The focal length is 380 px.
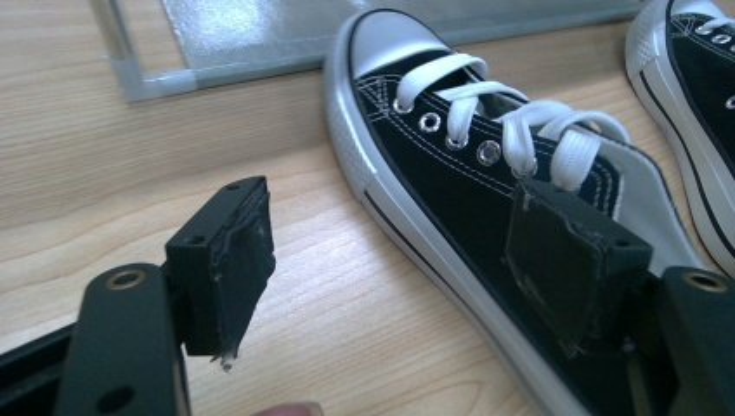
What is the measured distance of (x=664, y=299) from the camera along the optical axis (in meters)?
0.064

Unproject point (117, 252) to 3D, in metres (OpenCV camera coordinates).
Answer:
(-0.103, 0.018, 0.154)

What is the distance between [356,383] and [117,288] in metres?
0.107

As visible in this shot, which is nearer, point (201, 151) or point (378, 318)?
point (378, 318)

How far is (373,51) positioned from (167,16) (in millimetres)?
132

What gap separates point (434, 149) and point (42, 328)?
0.166 metres

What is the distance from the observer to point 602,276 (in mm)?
70

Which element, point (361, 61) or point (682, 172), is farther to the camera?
point (682, 172)

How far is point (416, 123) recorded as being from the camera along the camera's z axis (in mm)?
173

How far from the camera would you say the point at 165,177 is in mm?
175

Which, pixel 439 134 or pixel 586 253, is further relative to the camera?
pixel 439 134

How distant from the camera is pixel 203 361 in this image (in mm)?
142

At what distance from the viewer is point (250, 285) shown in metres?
0.089

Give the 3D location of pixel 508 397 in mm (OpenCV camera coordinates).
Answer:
(60, 81, 159)

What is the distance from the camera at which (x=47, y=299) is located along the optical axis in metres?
0.141

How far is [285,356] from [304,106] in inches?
5.29

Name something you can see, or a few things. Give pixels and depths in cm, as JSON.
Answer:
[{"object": "metal two-tier rack", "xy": [260, 33], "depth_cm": 23.5}]

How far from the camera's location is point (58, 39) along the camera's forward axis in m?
0.200
